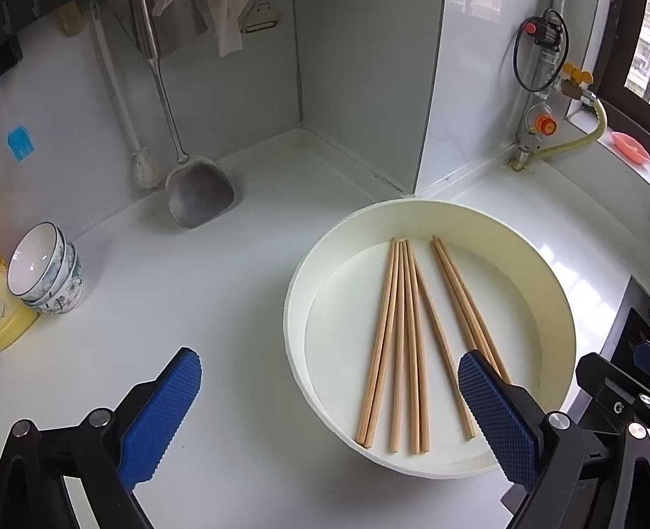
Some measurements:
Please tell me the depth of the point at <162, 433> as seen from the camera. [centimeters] Its depth is about 8 cm.
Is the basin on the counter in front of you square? No, the basin on the counter is round.
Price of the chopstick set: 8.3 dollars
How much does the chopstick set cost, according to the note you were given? 8.3 dollars
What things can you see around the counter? Chopsticks, round basin, stacked bowls, ladle, gas valve and hose
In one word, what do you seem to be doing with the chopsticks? Sorting
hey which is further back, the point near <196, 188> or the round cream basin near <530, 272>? the point near <196, 188>
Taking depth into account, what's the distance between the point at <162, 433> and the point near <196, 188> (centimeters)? I get 39 cm.
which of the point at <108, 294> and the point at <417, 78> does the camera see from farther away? Probably the point at <108, 294>.
